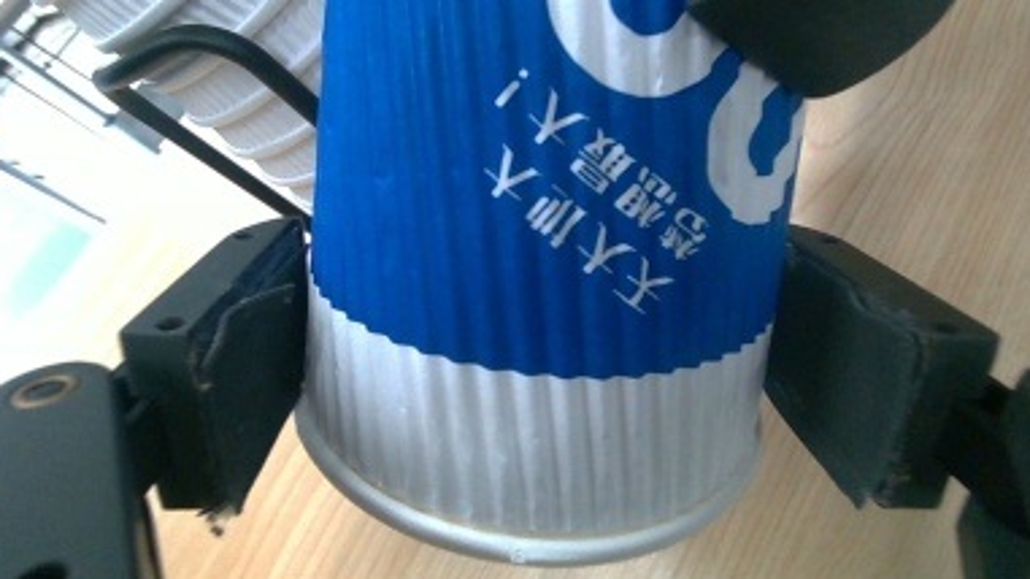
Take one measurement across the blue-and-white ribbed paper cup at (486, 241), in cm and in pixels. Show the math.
Actual span: about 6.2 cm
Opposite edges: (313, 229), (780, 262)
Apparent span = sqrt((780 - 313)^2 + (262 - 229)^2) = 468 px
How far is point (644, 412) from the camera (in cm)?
7.2
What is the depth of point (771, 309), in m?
0.08
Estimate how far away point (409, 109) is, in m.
0.06
